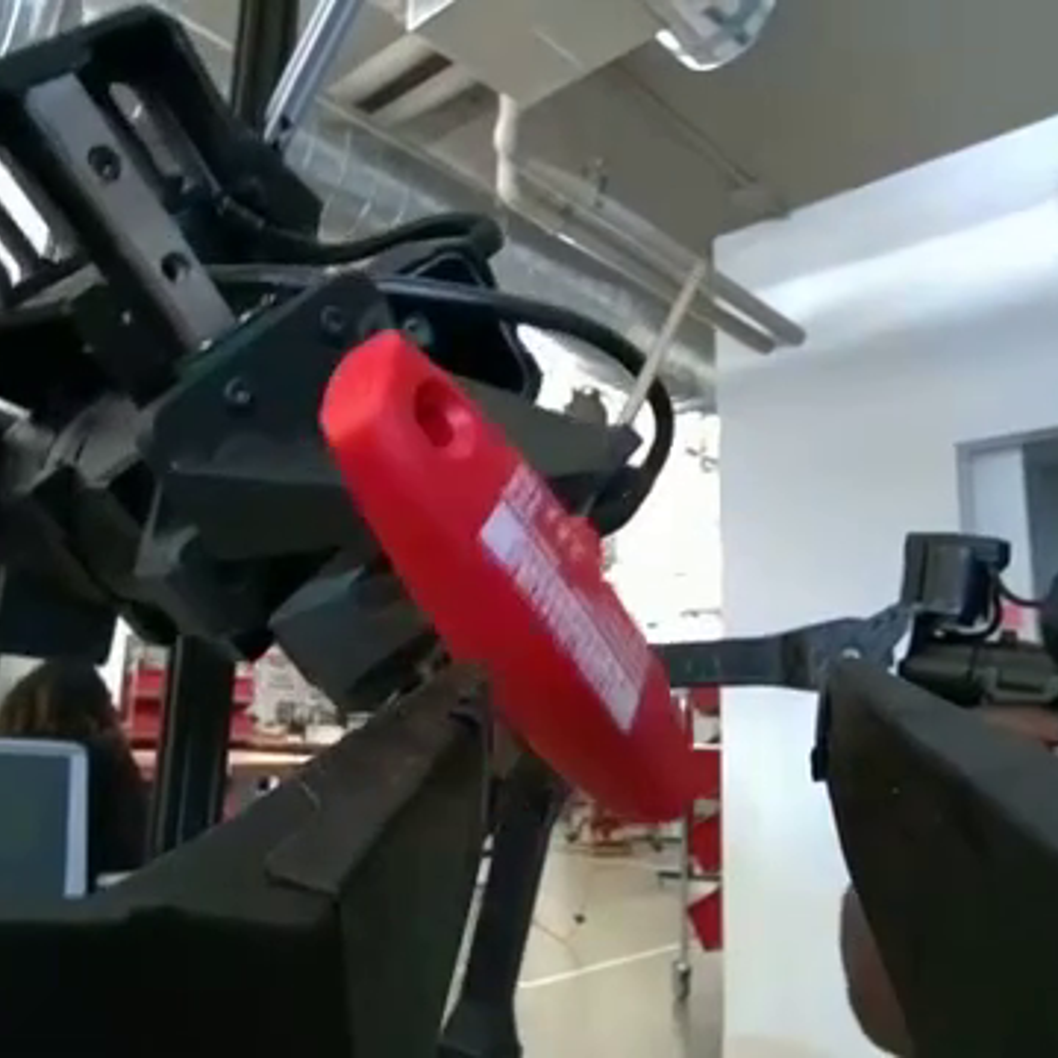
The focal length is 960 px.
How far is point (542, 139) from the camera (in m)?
3.198
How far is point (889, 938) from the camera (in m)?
0.089
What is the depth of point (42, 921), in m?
0.035
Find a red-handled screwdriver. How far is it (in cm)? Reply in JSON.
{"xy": [504, 574], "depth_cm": 11.0}
